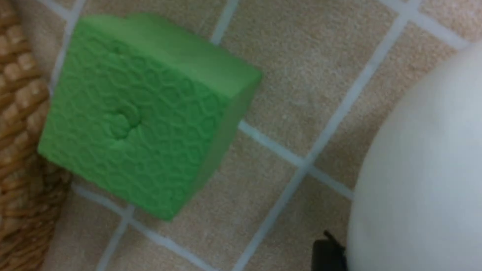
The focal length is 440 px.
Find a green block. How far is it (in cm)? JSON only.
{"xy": [145, 113], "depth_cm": 10.4}
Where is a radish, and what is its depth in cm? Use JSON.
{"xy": [465, 186], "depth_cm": 7.9}
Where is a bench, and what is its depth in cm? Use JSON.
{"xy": [298, 68], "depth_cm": 12.5}
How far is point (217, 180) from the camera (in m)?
0.143
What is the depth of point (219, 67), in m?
0.111
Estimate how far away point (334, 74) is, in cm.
12.4
